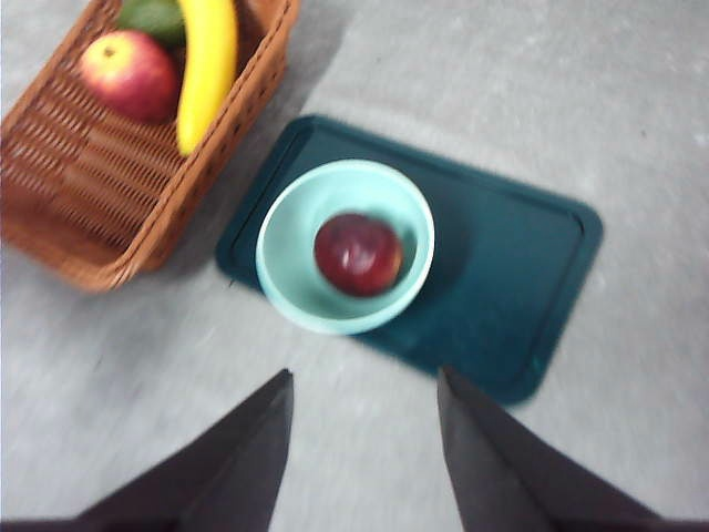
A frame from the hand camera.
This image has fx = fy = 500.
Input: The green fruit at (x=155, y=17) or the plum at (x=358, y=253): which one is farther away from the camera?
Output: the green fruit
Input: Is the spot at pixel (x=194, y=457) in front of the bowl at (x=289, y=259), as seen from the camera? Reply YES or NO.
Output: YES
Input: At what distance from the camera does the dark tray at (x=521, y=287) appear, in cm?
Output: 35.6 centimeters
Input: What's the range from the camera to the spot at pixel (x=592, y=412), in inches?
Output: 12.8 inches
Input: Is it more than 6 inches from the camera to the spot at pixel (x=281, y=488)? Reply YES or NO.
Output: YES
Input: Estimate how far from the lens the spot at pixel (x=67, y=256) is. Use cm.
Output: 36.7 centimeters
